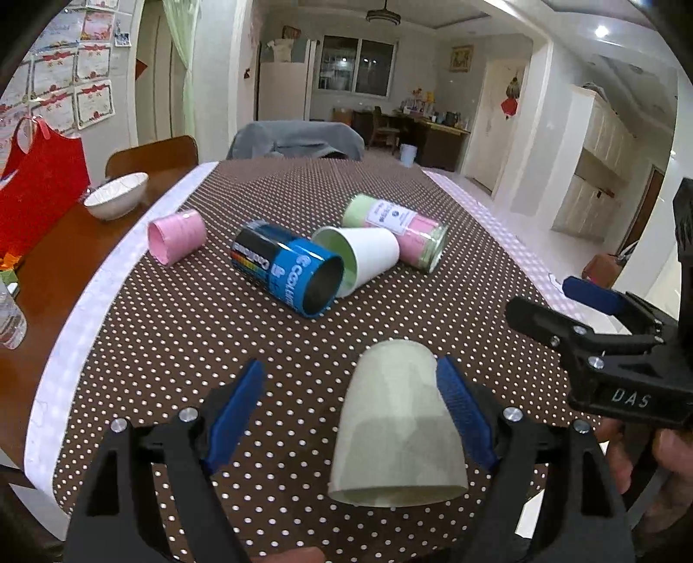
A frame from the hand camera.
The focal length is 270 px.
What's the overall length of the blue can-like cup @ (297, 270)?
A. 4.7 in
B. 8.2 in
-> A
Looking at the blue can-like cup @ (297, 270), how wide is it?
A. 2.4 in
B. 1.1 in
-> A
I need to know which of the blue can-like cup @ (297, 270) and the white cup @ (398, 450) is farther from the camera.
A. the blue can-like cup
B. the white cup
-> A
